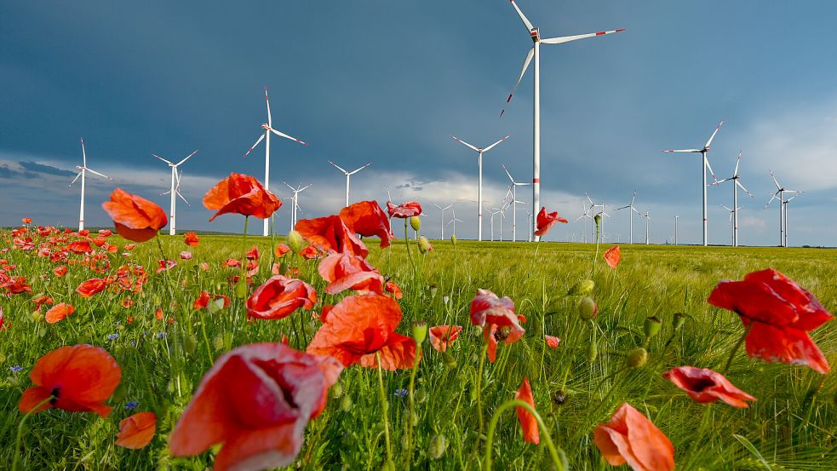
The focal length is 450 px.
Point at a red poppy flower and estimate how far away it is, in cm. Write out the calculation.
Position in the image: (775, 317)
Edge pixels: (721, 281), (830, 368)
Size in the image = sqrt((830 - 721)^2 + (368 - 281)^2) = 139 px
True size ≈ 8.3 cm
Distance = focal length * true size / size in the image = 450 * 8.3 / 139 = 26.9 cm
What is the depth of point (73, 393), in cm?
25.8
